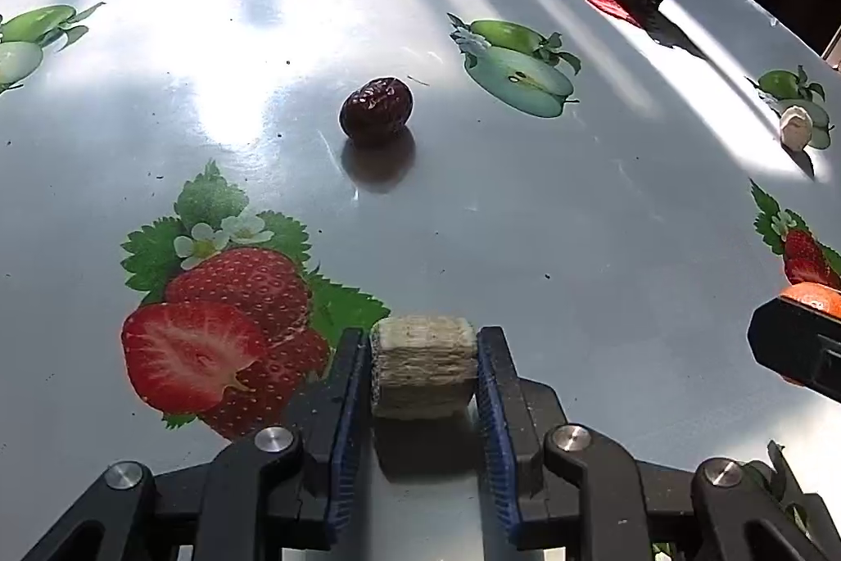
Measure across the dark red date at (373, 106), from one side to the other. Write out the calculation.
Physical size ~ 2.2 cm
Edge pixels: (358, 89), (398, 136)
Size in pixels = sqrt((398 - 358)**2 + (136 - 89)**2) = 62 px
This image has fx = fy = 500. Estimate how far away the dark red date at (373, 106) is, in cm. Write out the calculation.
Distance = focal length * physical size / size in pixels = 500 * 2.2 / 62 = 17.7 cm
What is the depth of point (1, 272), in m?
0.114
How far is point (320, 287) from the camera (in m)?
0.141
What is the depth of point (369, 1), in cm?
25.9
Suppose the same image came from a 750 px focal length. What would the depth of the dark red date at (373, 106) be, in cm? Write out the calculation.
Distance = focal length * physical size / size in pixels = 750 * 2.2 / 62 = 26.6 cm
